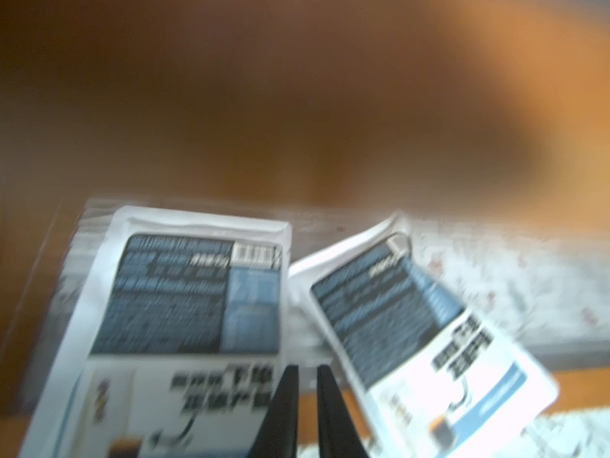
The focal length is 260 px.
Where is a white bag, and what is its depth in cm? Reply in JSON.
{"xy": [449, 388], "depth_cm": 12.3}
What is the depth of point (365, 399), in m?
0.118
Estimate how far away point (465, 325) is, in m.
0.139
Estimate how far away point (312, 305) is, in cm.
13.8
